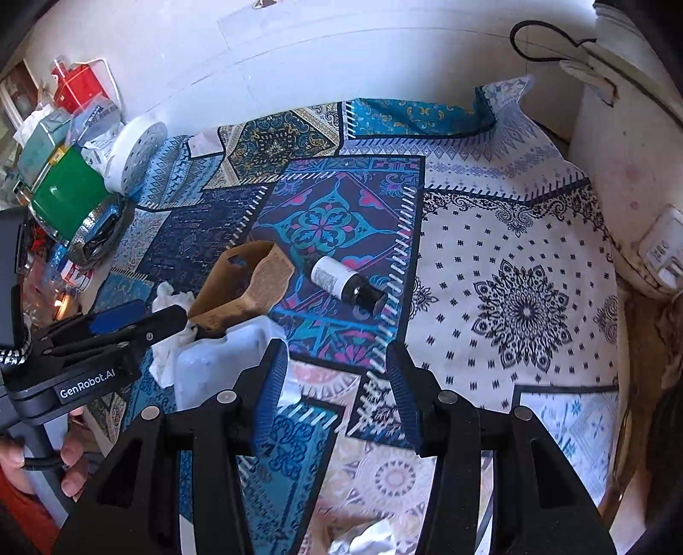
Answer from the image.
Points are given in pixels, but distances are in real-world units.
The distance from the point at [315, 278] to the point at [500, 349] is 16 centimeters.
In camera coordinates, the point at [315, 278] has a depth of 22 centimeters.
From where the picture was taken, the point at [500, 349] is about 17 centimeters away.
In this image, the depth of the point at [558, 252] is roughly 19 centimeters.
The distance between the lens and the point at [509, 295] is 19 centimeters.
The camera sees the point at [239, 284] at a depth of 25 centimeters.
The photo places the point at [260, 379] at a depth of 9 centimeters.
The photo places the point at [502, 166] at a depth of 25 centimeters.
